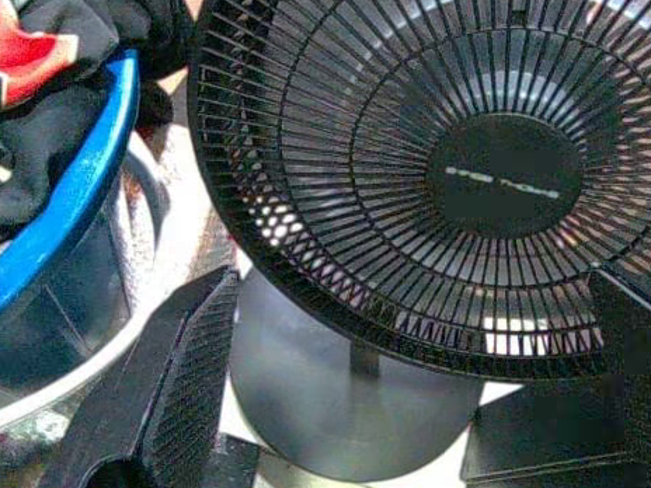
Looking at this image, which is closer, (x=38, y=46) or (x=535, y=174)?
(x=38, y=46)

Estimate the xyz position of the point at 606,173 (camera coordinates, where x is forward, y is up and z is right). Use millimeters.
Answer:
(264, 34, 134)

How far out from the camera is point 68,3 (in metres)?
0.197

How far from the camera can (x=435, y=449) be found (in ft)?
2.183

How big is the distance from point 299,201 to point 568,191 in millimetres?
142

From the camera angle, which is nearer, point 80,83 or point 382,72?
point 80,83

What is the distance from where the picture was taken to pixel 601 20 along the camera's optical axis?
217 millimetres

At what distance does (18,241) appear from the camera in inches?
7.32

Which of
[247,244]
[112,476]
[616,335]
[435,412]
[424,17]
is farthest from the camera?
[435,412]

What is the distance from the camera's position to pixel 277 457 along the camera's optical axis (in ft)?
2.241

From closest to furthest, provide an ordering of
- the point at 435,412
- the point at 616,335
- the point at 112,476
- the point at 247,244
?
the point at 112,476 < the point at 616,335 < the point at 247,244 < the point at 435,412

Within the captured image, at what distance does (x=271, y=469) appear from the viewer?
677 millimetres

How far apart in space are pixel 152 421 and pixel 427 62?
8.38 inches

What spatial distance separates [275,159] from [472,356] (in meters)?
0.189

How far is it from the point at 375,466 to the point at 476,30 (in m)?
0.540

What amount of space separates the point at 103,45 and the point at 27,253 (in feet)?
0.259

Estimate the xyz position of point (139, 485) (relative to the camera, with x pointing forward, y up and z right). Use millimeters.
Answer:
(71, -29, -22)

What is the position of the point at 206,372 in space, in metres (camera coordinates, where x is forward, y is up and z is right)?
(0.094, -0.020, -0.019)

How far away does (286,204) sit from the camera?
1.085 feet

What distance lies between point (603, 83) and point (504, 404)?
49.5cm

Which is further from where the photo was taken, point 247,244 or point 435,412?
point 435,412

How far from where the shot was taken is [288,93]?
0.915 feet

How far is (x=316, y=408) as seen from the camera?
665 mm
